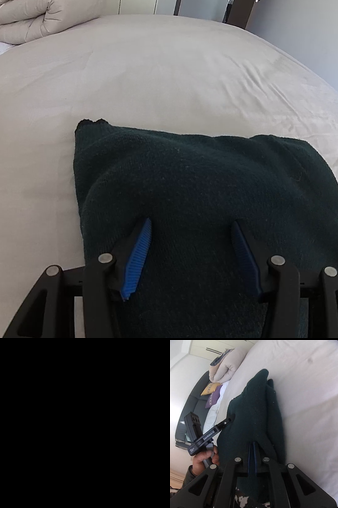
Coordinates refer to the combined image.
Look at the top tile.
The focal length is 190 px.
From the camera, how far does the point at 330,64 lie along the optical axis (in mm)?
937

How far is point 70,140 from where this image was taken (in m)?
0.190

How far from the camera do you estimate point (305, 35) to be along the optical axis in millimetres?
1071

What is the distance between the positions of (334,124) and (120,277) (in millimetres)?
471

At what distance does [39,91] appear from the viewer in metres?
0.258

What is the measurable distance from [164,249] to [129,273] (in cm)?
3.2

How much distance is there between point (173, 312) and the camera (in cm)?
7.8

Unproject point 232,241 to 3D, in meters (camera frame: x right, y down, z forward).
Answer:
(0.036, 0.042, 0.100)

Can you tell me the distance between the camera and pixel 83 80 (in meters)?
0.279

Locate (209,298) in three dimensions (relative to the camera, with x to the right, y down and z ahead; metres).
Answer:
(0.019, 0.068, 0.082)

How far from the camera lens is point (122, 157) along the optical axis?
13.6cm

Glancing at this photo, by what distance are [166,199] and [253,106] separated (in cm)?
23.9

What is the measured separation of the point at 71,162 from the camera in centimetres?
17.0

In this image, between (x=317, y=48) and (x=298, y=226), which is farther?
(x=317, y=48)

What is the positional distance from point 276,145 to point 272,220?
3.12 inches

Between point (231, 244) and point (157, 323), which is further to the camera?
point (231, 244)

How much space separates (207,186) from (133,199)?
47 mm

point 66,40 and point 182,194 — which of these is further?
point 66,40

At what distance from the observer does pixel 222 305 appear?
0.078 m

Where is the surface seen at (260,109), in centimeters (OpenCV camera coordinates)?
(14.5, -9.8, 26.9)

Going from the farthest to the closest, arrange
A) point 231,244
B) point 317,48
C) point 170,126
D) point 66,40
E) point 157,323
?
point 317,48, point 66,40, point 170,126, point 231,244, point 157,323

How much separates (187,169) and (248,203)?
46mm

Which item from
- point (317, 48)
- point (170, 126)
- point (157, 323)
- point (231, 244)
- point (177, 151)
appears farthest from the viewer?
point (317, 48)
